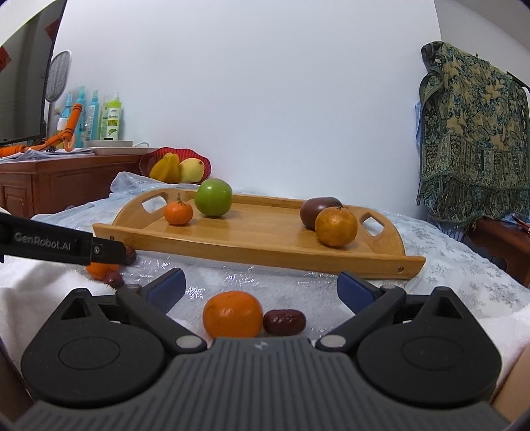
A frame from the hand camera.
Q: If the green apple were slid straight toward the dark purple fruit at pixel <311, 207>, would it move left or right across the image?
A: Right
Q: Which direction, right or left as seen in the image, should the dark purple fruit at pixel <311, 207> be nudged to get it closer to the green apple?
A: Left
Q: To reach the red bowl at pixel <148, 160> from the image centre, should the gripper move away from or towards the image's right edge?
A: Away from
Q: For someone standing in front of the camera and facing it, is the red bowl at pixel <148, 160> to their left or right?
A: Right
